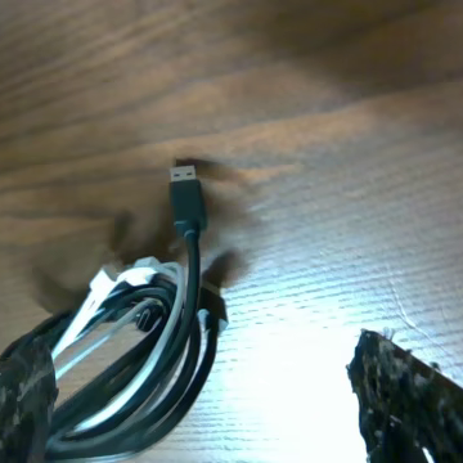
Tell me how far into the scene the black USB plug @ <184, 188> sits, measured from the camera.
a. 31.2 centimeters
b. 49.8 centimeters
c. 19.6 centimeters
c.
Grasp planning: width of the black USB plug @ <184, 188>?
1.4 centimeters
